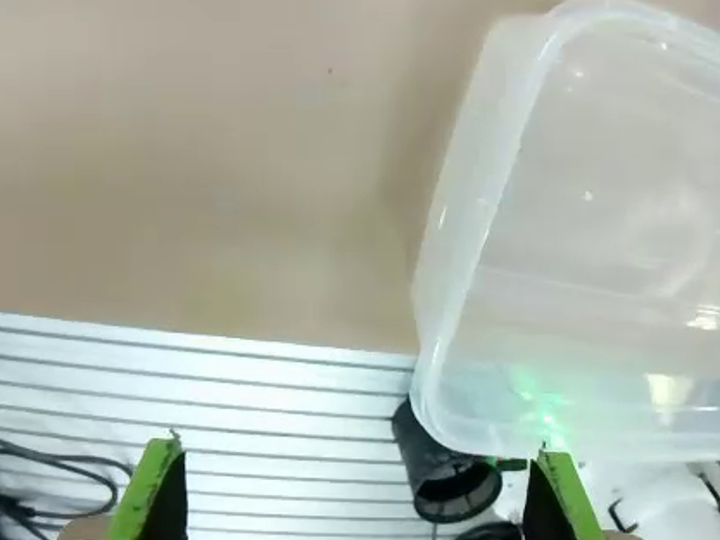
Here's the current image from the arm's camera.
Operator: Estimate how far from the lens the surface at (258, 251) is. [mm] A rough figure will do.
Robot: about 325mm
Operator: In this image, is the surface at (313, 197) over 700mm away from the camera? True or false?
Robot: false
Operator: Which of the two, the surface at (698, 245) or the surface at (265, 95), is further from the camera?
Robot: the surface at (698, 245)
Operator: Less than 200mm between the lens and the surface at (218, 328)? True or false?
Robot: false
